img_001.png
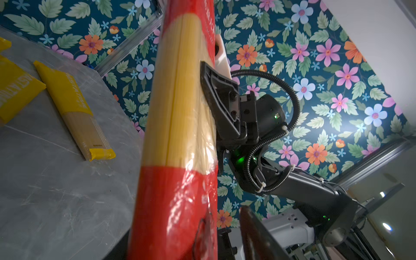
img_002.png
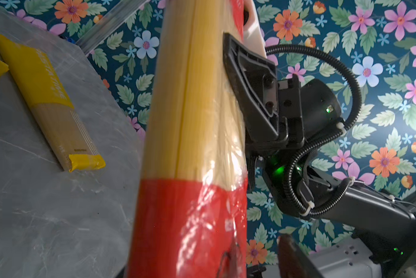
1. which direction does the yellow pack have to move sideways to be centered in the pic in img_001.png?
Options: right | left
right
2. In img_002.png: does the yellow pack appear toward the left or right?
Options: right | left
left
